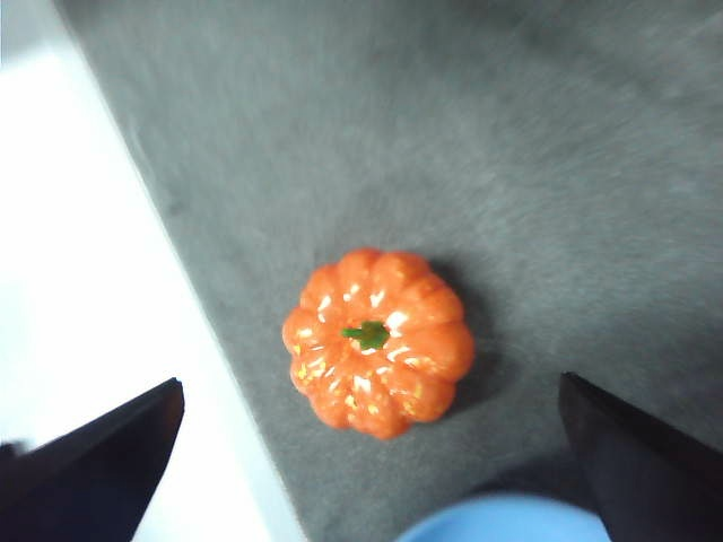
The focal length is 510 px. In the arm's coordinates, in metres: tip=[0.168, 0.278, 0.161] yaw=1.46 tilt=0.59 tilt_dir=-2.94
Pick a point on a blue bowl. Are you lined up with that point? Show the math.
Blue bowl: at (508, 525)
Going straight down, the gripper lands at: (412, 382)
Offset right in the picture: about 0.035 m
Offset up in the picture: about -0.054 m
Picture right, in the arm's axes = (cos(yaw), sin(yaw)) = (cos(1.46), sin(1.46)) = (0.111, 0.994)
Picture up, in the arm's axes = (-sin(yaw), cos(yaw)) = (-0.994, 0.111)
Move = offset right * picture right + offset up * picture up = 0.035 * (0.111, 0.994) + (-0.054) * (-0.994, 0.111) = (0.058, 0.029) m
New position = tip + move = (0.168, 0.278) + (0.058, 0.029) = (0.226, 0.307) m
Distance to move = sqrt(0.058^2 + 0.029^2) = 0.065 m
Lined up (within 0.02 m)? 0.065 >= 0.02, so no
